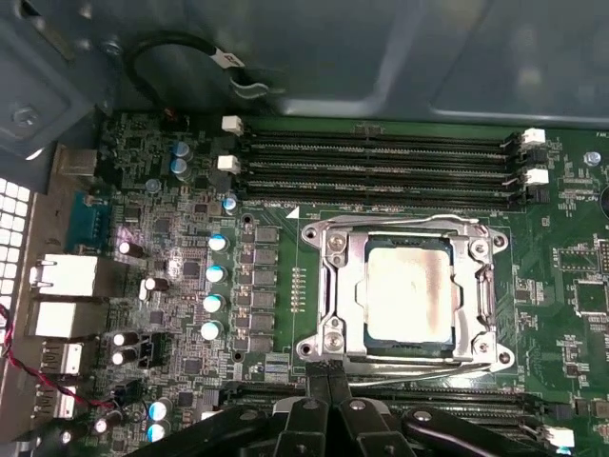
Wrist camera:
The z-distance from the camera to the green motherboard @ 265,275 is 7 in.
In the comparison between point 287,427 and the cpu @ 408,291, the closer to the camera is point 287,427.
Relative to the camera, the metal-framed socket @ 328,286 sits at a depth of 7 in.
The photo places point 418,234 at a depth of 7 in.
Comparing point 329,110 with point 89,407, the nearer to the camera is point 89,407.
